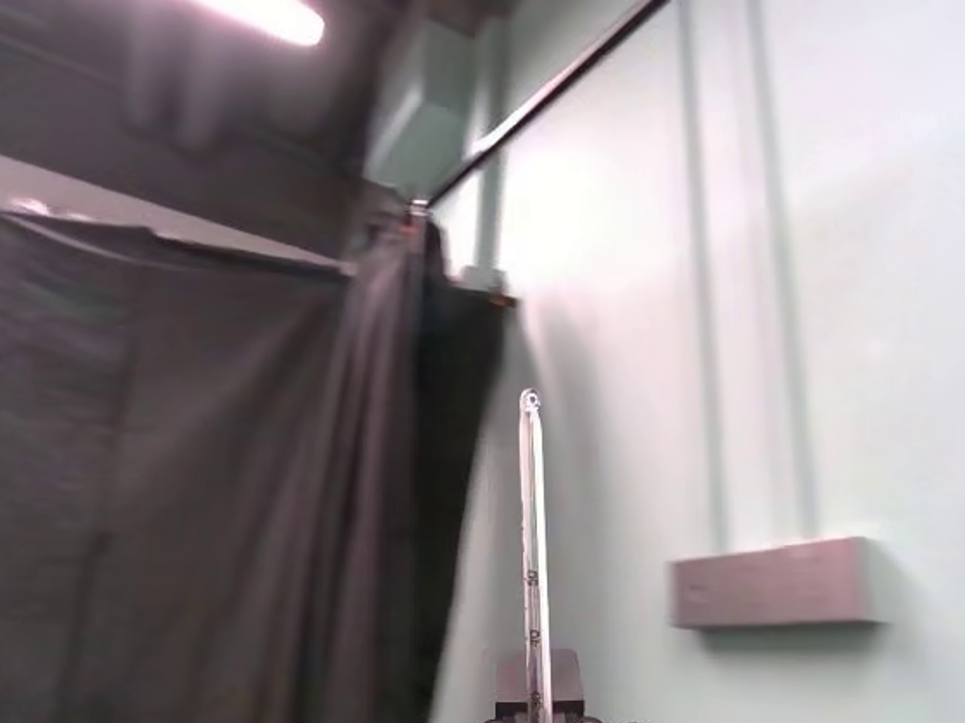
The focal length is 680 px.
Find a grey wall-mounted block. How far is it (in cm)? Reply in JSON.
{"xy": [817, 582], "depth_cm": 71.9}
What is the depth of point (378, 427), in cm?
107.3
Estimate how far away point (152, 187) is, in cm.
273.4
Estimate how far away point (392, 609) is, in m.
0.99
